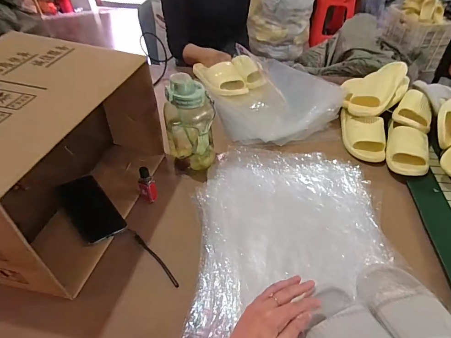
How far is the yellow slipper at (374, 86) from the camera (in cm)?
88.2
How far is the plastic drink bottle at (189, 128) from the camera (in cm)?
66.4
